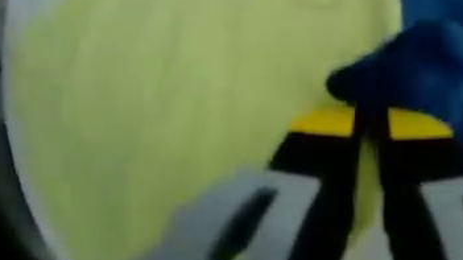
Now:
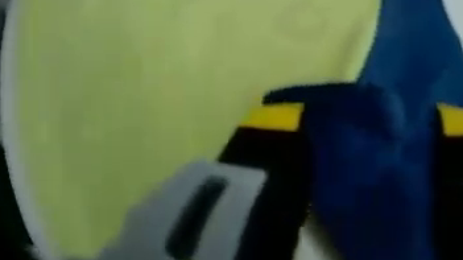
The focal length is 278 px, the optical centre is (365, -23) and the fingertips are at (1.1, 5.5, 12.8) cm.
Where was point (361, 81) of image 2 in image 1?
[408, 25]
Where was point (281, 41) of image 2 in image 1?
[304, 23]
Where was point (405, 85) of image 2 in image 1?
[447, 17]
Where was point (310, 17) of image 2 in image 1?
out of view
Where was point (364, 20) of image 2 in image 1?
out of view
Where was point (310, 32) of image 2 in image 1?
[329, 5]
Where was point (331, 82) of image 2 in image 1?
[377, 41]
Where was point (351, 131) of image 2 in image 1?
[426, 70]
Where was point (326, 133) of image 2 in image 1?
[401, 86]
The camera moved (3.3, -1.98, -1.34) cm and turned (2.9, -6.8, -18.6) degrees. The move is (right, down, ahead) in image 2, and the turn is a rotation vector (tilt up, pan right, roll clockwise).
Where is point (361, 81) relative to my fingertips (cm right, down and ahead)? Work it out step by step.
Same point in image 1: (408, 25)
Lens distortion: small
With the camera's turn undone = (408, 25) rotated by (-2.9, 6.8, 18.6) degrees = (422, 58)
Disparity in x = 422 - 361 = 61 px
Pixels from centre = 422 - 365 = 57 px
Depth = (focal length * move right - pixels from centre * move ahead) / disparity = (278 * 3.3 - 57 * (-1.34)) / 61 = (917.4 - (-76.38)) / 61 = 993.78 / 61 = 16.3 cm
Right of the camera ~ -0.3 cm
Down from the camera ~ 6.4 cm
Offset = (right, down, depth) - fingertips = (-0.3, 6.4, 16.3) - (1.1, 5.5, 12.8) = (-1.4, 0.9, 3.5) cm
If I closed now, would that point be between the fingertips? no
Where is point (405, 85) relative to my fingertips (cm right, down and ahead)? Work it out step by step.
Same point in image 1: (447, 17)
Lens distortion: small
With the camera's turn undone = (447, 17) rotated by (-2.9, 6.8, 18.6) degrees = (464, 64)
Disparity in x = 464 - 405 = 59 px
Pixels from centre = 464 - 365 = 99 px
Depth = (focal length * move right - pixels from centre * move ahead) / disparity = (278 * 3.3 - 99 * (-1.34)) / 59 = (917.4 - (-132.66)) / 59 = 1050.06 / 59 = 17.8 cm
Right of the camera ~ 2.7 cm
Down from the camera ~ 7.3 cm
Offset = (right, down, depth) - fingertips = (2.7, 7.3, 17.8) - (1.1, 5.5, 12.8) = (1.6, 1.8, 5.0) cm
If I closed now, would that point be between the fingertips? no
